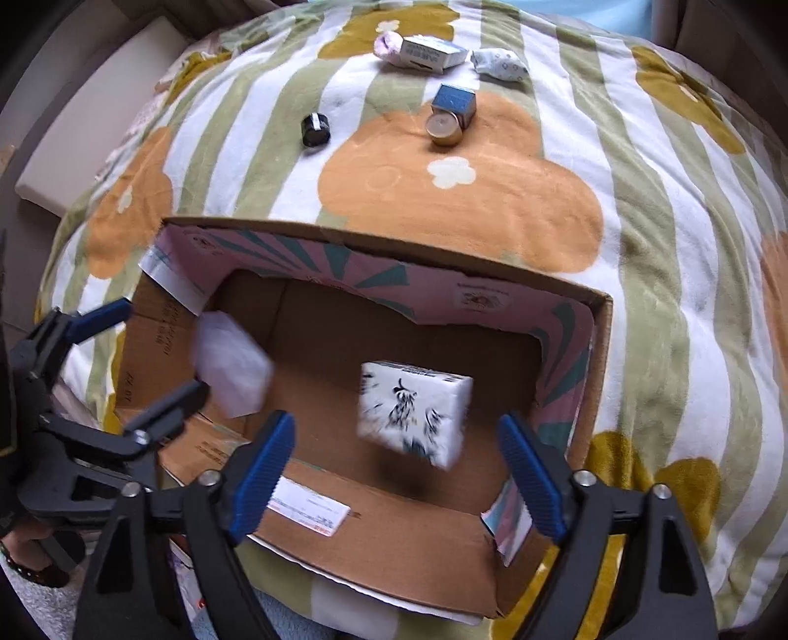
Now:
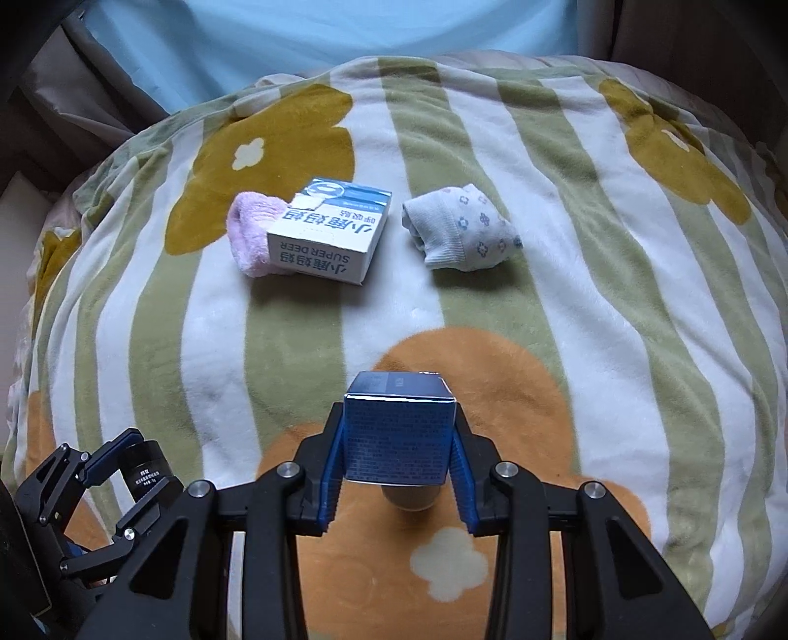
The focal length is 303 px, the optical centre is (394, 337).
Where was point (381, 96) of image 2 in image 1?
[478, 18]
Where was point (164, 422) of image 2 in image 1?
[293, 118]
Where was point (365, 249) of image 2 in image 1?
[448, 52]
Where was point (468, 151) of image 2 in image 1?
[520, 49]
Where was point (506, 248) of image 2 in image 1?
[517, 69]
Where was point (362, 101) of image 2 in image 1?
[466, 17]
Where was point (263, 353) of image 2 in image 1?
[381, 85]
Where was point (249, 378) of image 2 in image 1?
[368, 93]
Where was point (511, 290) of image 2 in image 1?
[520, 92]
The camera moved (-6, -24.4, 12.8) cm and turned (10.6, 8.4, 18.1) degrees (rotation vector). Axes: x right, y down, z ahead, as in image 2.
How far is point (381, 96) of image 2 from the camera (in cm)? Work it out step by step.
Match in image 1: (478, 18)
Lens distortion: too large to triangulate
Depth ~ 27.1 cm
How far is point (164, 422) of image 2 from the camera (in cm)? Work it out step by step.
Match in image 1: (293, 118)
Lens distortion: too large to triangulate
Depth ~ 19.4 cm
